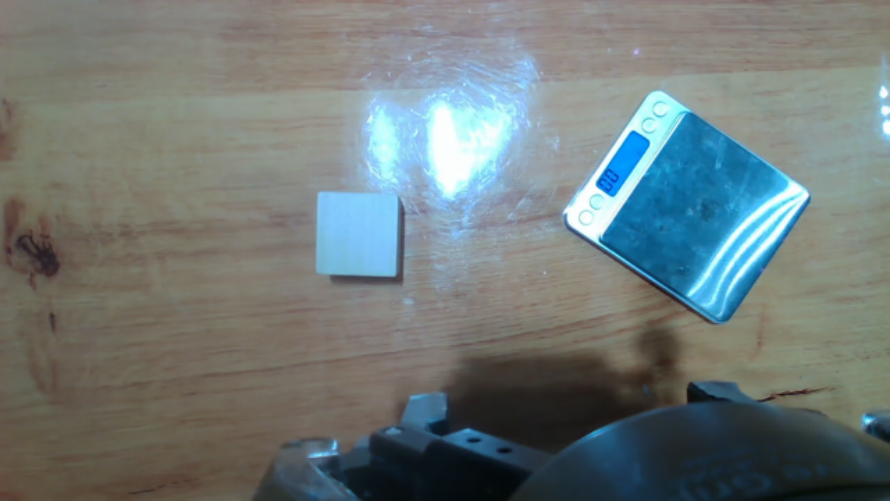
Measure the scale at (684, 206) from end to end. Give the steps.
Actual size ≈ 12.4 cm
Edge pixels: (608, 155), (767, 263)
Size in pixels = √((767 − 608)² + (263 − 155)²) = 192 px
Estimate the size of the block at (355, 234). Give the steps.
Actual size ≈ 5.0 cm
Edge pixels: (317, 233), (401, 236)
Size in pixels = √((401 − 317)² + (236 − 233)²) = 84 px
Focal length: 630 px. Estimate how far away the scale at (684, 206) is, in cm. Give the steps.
Depth = focal length × actual size ÷ size in pixels = 630 × 12.4 ÷ 192 = 40.7 cm
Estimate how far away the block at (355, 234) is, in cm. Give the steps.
Depth = focal length × actual size ÷ size in pixels = 630 × 5.0 ÷ 84 = 37.5 cm
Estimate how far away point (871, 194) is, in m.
0.423
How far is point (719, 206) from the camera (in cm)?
40.9
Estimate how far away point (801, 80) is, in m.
0.421
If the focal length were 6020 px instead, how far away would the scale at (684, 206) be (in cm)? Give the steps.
Depth = focal length × actual size ÷ size in pixels = 6020 × 12.4 ÷ 192 = 388.8 cm
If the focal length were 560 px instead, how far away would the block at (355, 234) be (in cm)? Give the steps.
Depth = focal length × actual size ÷ size in pixels = 560 × 5.0 ÷ 84 = 33.3 cm
